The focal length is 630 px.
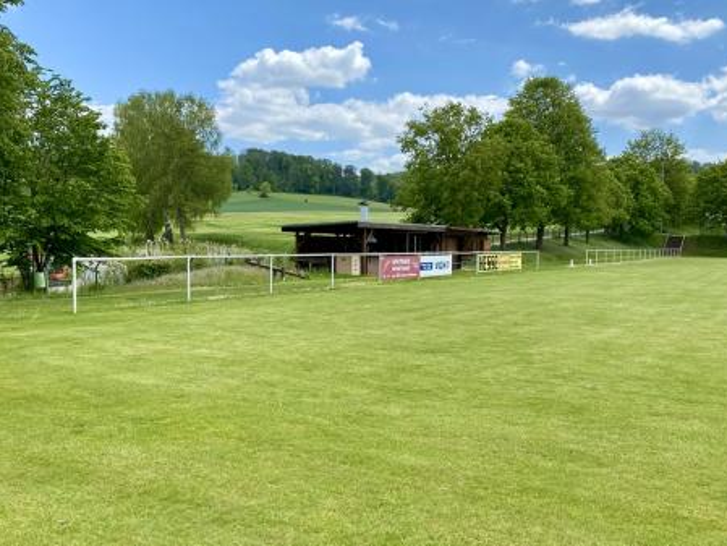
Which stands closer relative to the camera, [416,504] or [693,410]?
[416,504]

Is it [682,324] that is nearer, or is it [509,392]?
[509,392]

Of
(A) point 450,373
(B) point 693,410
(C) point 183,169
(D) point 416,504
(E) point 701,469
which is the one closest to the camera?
(D) point 416,504

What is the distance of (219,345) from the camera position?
29.1ft

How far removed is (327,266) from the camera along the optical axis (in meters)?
31.2

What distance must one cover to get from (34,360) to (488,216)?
43.9m

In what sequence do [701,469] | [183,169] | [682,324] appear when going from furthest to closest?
[183,169] > [682,324] > [701,469]

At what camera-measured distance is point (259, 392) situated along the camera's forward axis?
614cm

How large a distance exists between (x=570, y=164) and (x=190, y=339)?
51510 mm

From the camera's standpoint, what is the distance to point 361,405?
5696 millimetres

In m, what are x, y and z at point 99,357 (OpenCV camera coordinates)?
(-3.30, 1.05, 7.86)

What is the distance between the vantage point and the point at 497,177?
46394 mm

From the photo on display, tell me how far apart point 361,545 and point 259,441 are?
1.72 metres

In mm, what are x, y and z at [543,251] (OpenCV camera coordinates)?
(16317, -1913, 57800)

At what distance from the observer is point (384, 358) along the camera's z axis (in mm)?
8075

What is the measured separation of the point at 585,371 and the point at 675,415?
1.89 meters

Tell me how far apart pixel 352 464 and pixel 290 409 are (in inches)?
57.9

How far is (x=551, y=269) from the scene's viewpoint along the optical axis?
38.4 metres

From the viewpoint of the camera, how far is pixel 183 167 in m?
48.2

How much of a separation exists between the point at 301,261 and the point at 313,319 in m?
21.1

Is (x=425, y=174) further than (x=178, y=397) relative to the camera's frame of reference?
Yes

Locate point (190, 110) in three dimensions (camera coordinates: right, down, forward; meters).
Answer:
(-13.80, -12.90, 50.28)

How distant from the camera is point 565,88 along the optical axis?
56887 millimetres
